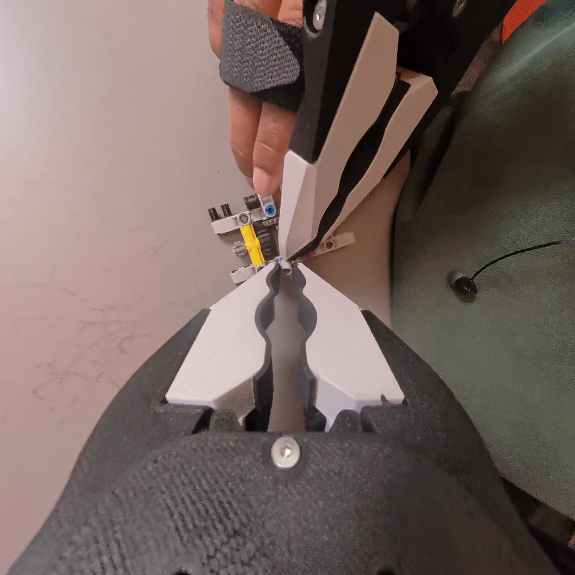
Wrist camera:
(1) Which one is less deep in the scene, the point at (x=187, y=296) or the point at (x=420, y=393)?
Solution: the point at (x=420, y=393)
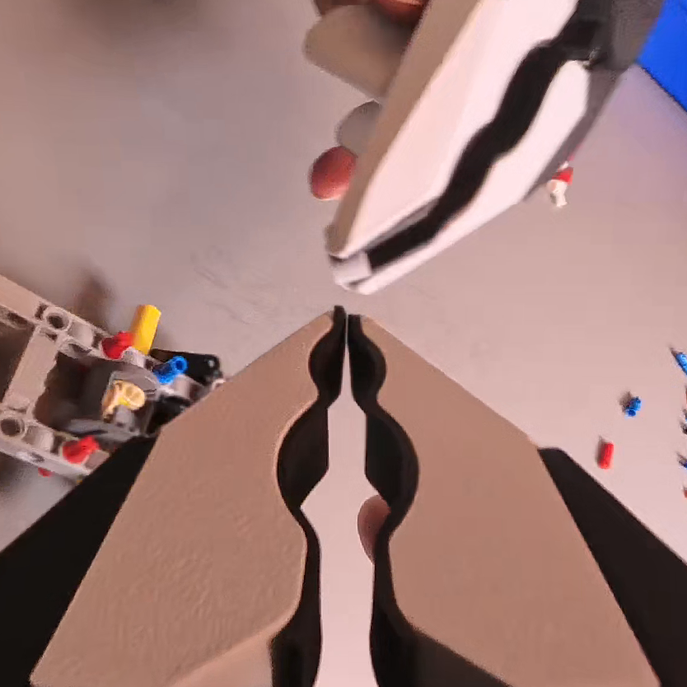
(2) Which one is less deep in the scene, the point at (x=306, y=308) or the point at (x=488, y=370)?
Solution: the point at (x=306, y=308)
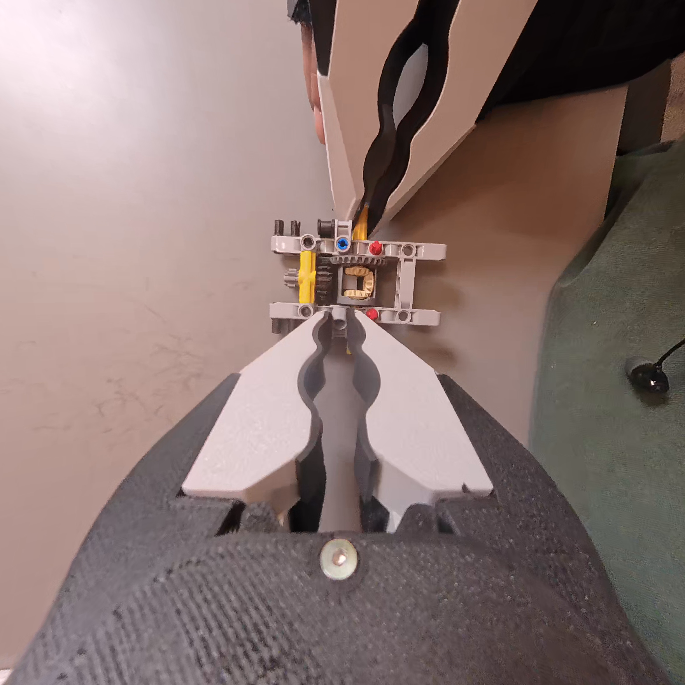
(3) Which one is less deep in the scene, the point at (x=547, y=325) or the point at (x=26, y=75)?
Solution: the point at (x=26, y=75)
